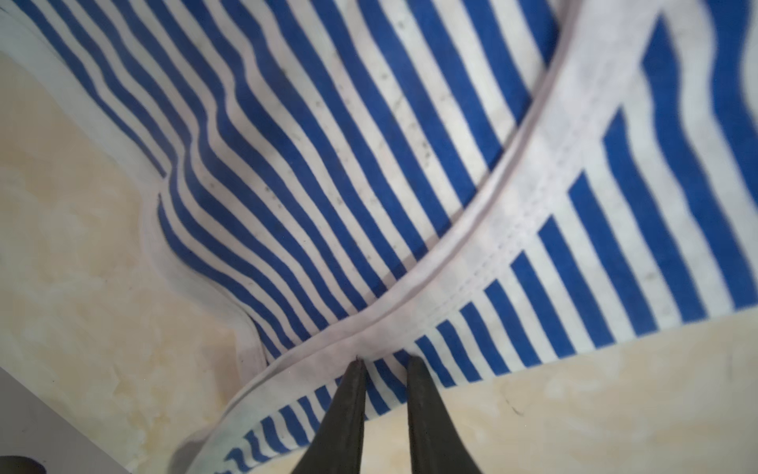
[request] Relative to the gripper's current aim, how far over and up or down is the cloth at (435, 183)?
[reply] Right 1.6 cm, up 6.6 cm.
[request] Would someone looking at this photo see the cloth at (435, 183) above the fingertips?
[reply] Yes.
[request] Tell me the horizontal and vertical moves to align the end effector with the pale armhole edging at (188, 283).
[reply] Left 7.5 cm, up 2.3 cm.
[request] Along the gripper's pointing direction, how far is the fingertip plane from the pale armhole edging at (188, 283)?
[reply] 2.4 cm.
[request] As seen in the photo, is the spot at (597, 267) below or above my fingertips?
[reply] Above.
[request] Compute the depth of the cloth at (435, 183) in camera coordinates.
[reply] 7.2 cm.
